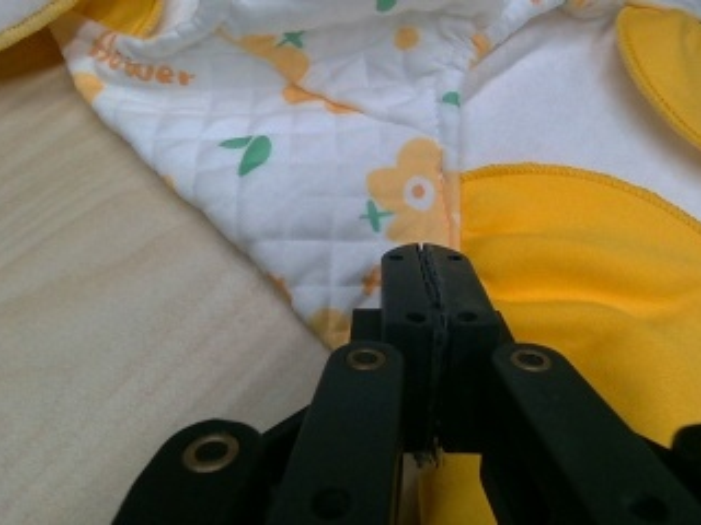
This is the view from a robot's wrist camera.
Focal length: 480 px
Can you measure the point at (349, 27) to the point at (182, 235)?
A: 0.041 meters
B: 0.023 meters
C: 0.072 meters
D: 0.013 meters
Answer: C
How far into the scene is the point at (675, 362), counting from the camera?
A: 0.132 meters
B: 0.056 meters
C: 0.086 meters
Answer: C
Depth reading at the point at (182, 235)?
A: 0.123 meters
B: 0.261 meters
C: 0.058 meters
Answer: A
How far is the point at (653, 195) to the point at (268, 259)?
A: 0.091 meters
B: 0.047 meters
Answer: A
